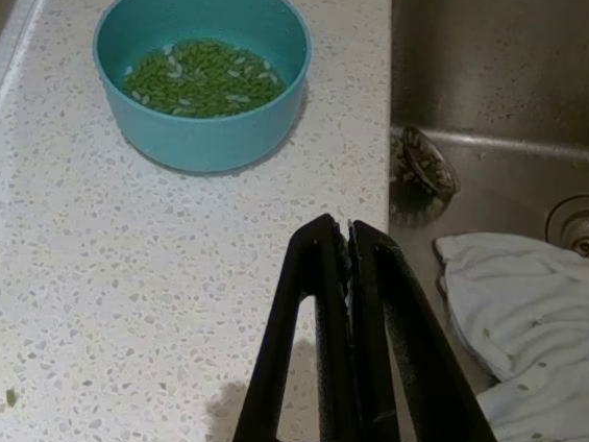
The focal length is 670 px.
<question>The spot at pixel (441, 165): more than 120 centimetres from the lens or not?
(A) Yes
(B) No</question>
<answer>B</answer>
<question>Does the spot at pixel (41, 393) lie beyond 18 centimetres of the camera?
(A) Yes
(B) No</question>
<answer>A</answer>
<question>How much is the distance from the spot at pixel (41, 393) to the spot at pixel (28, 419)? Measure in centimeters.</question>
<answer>1.2 centimetres</answer>
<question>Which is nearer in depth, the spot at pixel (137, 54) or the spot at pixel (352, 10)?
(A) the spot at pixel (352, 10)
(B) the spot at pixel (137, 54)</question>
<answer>B</answer>
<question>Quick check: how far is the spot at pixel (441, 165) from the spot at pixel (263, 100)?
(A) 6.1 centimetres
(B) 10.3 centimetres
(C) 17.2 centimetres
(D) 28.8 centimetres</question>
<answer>D</answer>
